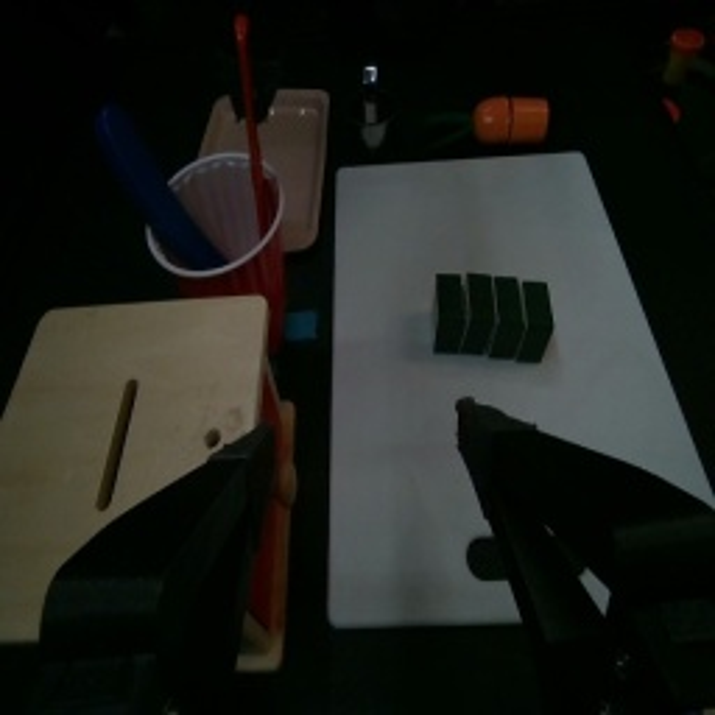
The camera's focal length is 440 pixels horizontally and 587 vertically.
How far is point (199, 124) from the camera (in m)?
0.518
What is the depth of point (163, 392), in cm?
23.9
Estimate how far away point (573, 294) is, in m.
0.374
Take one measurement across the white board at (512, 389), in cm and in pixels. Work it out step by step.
Physical size ≈ 26.0 cm
Opposite edges: (333, 389), (671, 389)
Size in pixels = 671 − 333 = 338 px
